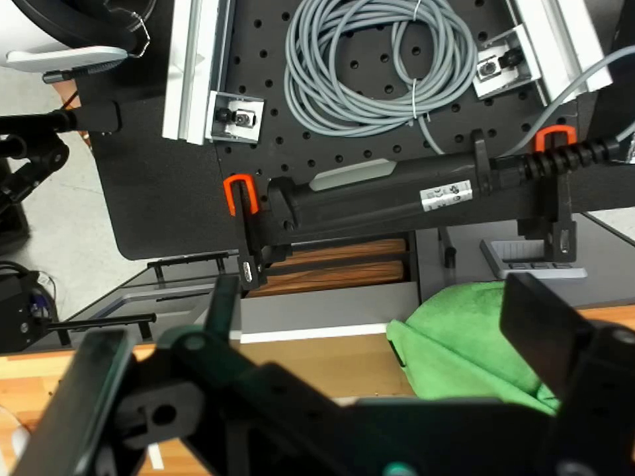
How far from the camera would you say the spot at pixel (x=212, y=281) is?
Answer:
39.4 inches
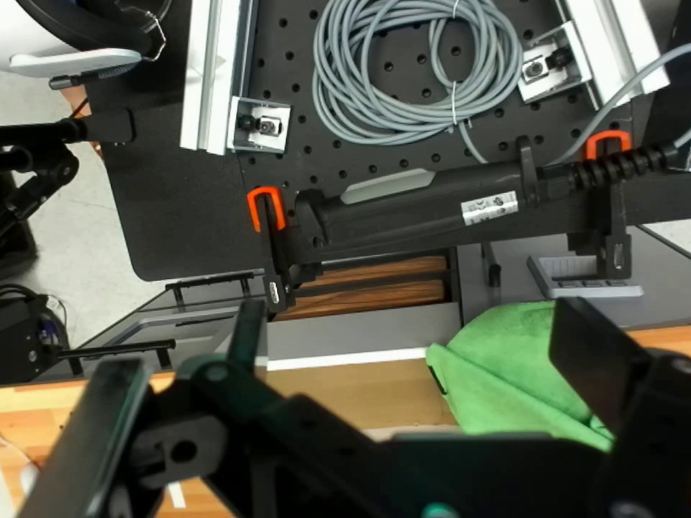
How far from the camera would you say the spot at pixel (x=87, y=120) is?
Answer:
19.5 inches
